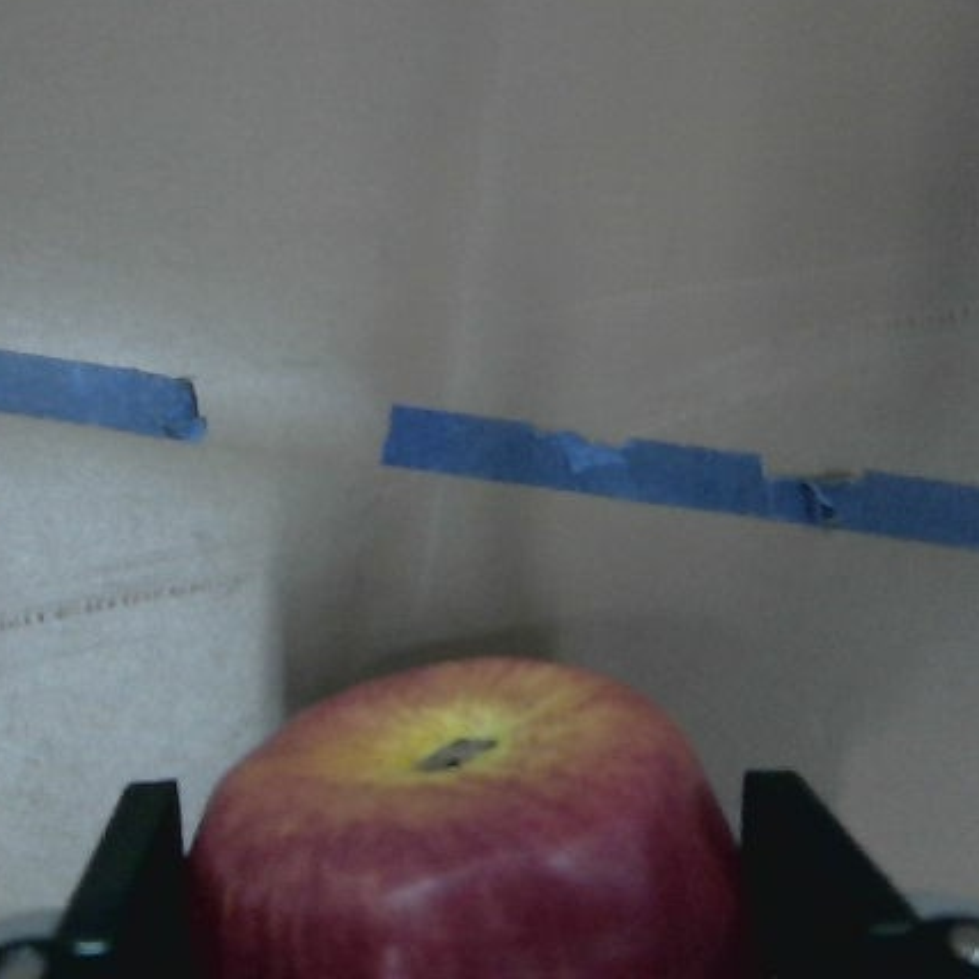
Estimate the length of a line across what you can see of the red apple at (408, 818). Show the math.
Real size ~ 6.8 cm
Edges: (202, 818), (723, 818)
Size in pixels = 723 - 202 = 521 px
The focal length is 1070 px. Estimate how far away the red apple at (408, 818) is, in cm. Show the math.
Depth = focal length * real size / size in pixels = 1070 * 6.8 / 521 = 14.0 cm
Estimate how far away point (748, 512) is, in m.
0.170
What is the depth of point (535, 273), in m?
0.169
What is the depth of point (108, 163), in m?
0.171
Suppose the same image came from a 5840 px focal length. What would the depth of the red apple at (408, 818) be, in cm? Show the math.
Depth = focal length * real size / size in pixels = 5840 * 6.8 / 521 = 76.2 cm
